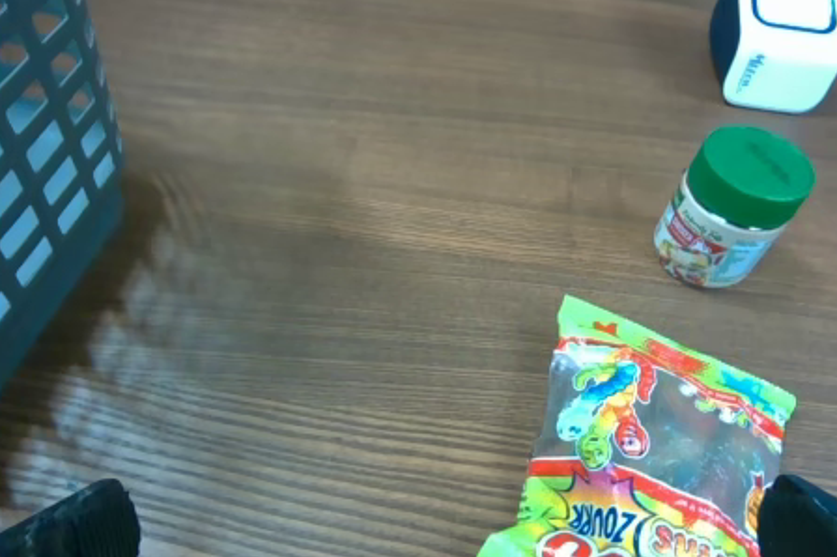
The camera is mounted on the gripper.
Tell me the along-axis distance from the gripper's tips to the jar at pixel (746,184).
Estimated 0.260 m.
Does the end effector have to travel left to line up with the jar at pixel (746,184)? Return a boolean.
false
